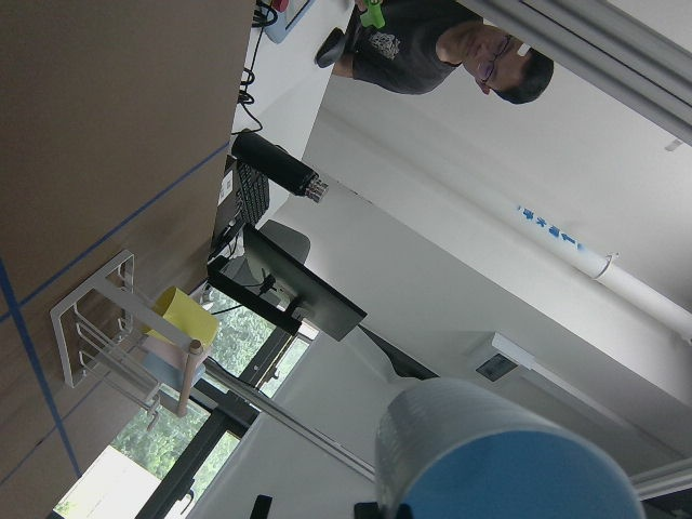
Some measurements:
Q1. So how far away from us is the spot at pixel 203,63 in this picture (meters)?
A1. 0.60 m

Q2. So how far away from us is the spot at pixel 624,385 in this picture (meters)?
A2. 2.47 m

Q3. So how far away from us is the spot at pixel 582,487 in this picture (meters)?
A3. 0.20 m

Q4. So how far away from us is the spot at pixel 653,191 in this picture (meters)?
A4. 2.52 m

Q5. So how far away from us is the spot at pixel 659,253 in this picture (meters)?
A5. 2.70 m

